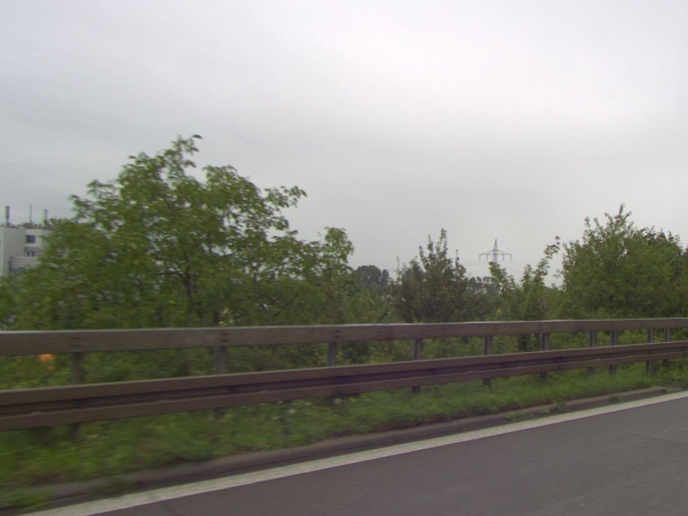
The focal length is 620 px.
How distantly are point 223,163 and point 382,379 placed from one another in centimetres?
760

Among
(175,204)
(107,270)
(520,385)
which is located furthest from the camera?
(175,204)

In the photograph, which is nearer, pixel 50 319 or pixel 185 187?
pixel 50 319

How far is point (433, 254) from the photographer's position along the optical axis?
21816 millimetres

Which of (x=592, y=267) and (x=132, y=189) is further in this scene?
(x=592, y=267)

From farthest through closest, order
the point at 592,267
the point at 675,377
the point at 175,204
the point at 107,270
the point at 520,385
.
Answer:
the point at 592,267, the point at 175,204, the point at 675,377, the point at 107,270, the point at 520,385

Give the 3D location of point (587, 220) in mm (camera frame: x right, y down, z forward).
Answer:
(8615, -1299, 21246)

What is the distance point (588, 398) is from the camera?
8.57m

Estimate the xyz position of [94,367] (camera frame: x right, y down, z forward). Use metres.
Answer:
(-3.28, 1.42, 8.58)

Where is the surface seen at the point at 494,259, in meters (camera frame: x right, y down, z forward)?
(3.54, 0.03, 14.32)

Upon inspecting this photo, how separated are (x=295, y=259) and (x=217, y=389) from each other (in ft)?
21.9

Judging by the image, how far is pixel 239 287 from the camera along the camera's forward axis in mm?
11475

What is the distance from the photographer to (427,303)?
2045 cm

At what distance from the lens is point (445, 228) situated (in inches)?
869

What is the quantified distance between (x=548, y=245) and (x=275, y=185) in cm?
601

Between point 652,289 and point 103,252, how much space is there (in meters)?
17.3

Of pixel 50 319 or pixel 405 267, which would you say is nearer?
pixel 50 319

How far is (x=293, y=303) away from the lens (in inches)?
430

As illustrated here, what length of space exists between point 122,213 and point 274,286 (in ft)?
8.72

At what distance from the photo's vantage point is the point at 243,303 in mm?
10858

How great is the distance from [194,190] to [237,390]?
20.8 ft

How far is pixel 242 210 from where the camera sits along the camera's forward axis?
11.9 meters

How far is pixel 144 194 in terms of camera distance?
11480mm
